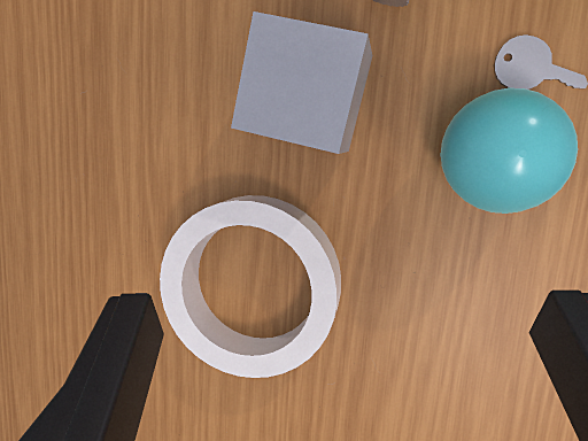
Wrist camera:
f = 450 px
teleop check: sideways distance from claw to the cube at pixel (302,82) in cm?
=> left 1.0 cm
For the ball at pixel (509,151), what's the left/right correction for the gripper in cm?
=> right 7.4 cm
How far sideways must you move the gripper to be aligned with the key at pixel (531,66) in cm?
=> right 10.3 cm
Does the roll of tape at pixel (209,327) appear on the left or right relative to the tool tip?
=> left
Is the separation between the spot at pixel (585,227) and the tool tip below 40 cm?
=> yes
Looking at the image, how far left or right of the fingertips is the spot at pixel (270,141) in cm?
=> left 2.7 cm
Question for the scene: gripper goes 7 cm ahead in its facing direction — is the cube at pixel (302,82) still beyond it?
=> yes
